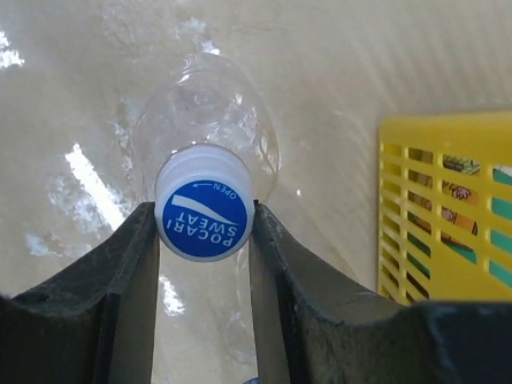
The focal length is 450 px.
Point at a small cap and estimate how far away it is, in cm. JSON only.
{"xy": [204, 210], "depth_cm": 12.6}
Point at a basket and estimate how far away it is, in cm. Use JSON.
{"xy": [474, 184], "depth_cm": 22.1}
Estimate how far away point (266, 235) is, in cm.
11.2
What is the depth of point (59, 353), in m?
0.048
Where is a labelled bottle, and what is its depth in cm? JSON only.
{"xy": [206, 153], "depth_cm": 13.7}
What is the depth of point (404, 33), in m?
0.362
